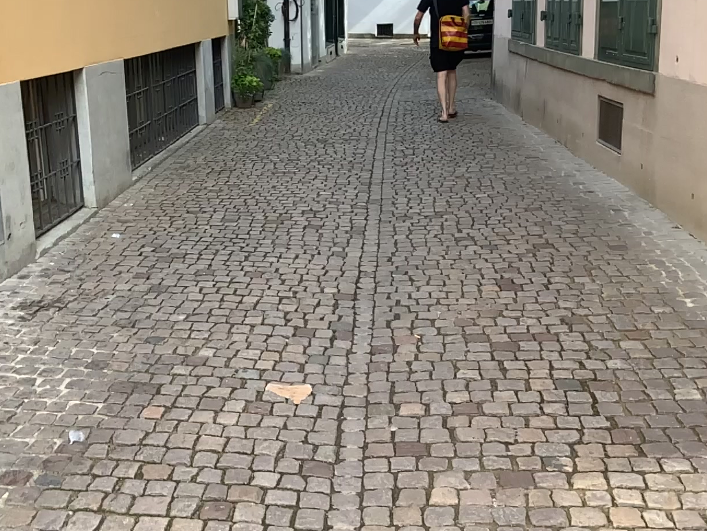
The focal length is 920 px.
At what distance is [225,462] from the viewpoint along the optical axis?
3.06 metres

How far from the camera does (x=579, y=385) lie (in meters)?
3.61

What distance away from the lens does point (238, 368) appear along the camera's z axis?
382 centimetres

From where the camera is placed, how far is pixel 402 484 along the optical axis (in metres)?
2.96

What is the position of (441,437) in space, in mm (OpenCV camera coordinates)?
(300, 592, 3258)

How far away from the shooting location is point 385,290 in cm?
479

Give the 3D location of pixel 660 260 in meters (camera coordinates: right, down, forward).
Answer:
(1.63, -0.03, 5.07)

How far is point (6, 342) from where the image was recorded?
3983 mm

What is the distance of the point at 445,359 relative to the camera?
12.8 ft

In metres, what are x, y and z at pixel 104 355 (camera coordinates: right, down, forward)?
(-1.06, 0.39, 3.89)

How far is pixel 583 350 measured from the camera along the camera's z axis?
392 cm

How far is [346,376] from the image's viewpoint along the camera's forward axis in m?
3.76
